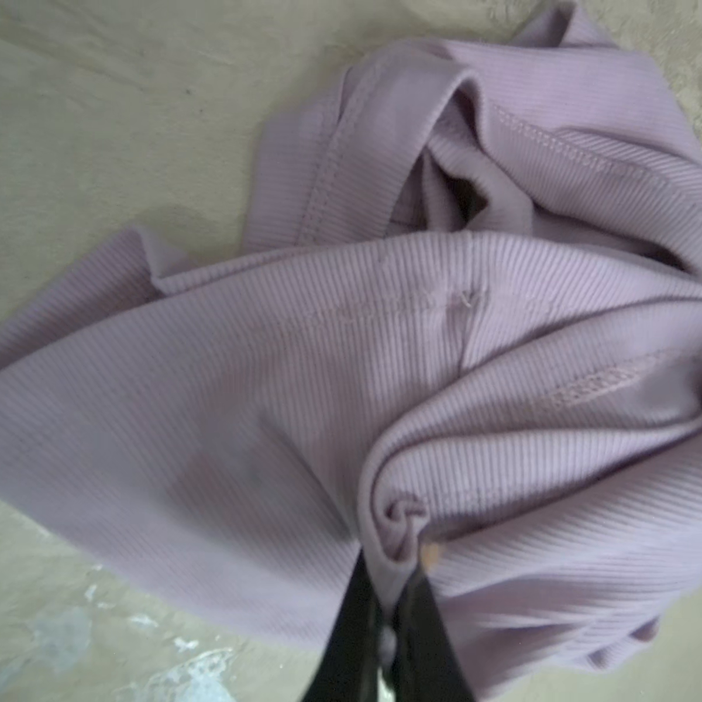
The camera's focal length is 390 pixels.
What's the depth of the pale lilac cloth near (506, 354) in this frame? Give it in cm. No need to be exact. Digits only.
10
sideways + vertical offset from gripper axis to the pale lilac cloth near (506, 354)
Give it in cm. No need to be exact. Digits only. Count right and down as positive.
[+3, -4]
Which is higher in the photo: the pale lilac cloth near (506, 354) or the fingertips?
the pale lilac cloth near (506, 354)
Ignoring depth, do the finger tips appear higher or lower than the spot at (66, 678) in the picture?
higher
